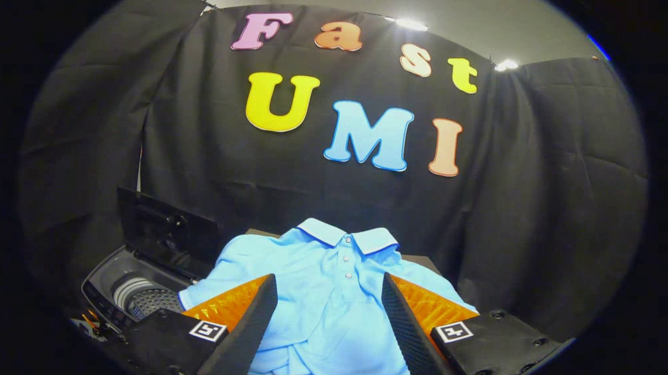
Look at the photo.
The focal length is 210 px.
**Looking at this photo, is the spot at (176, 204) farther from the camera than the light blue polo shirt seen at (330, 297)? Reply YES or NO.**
YES

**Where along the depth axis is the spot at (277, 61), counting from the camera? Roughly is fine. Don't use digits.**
Seventy-eight centimetres

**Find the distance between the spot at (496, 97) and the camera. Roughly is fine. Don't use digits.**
Seventy-nine centimetres

